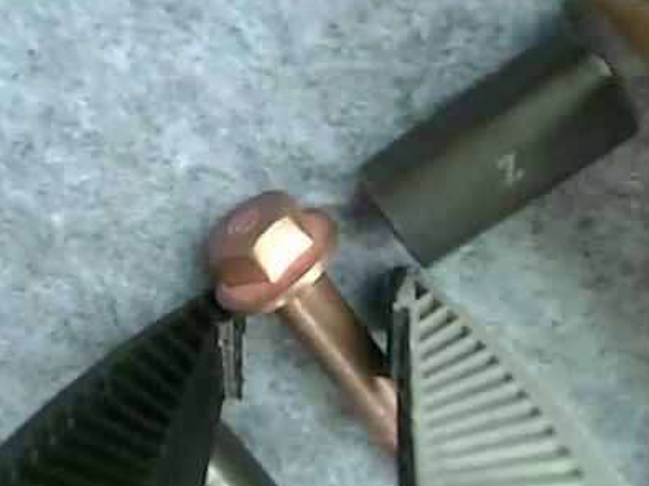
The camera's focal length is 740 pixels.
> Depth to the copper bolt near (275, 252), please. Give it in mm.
About 104 millimetres.
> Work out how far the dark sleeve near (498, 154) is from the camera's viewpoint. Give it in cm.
About 10 centimetres.
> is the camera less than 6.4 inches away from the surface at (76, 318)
Yes.
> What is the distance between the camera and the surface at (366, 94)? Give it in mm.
About 109 millimetres.
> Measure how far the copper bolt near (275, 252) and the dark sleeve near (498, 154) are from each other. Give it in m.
About 0.03 metres.
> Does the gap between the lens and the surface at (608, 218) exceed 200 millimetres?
No.
